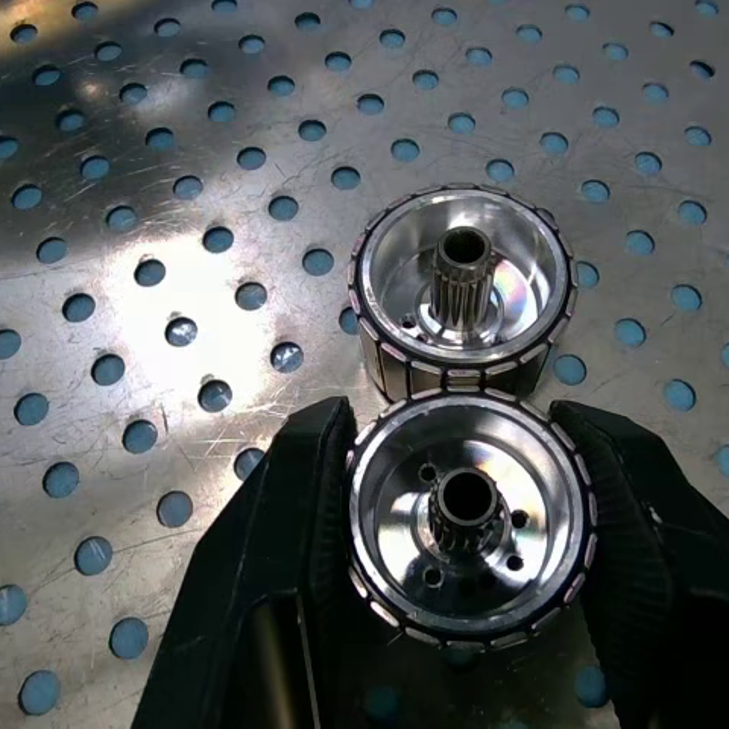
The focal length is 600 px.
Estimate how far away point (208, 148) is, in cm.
13.5
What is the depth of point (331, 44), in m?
0.146
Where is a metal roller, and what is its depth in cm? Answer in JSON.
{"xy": [470, 509], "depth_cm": 8.6}
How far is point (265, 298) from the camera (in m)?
0.122
